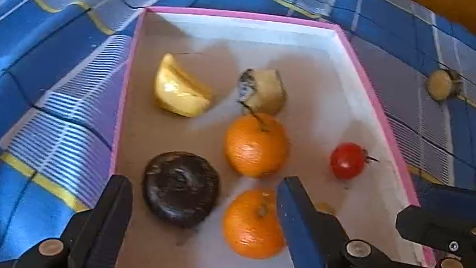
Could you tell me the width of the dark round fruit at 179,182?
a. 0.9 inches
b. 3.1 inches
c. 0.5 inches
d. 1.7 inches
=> d
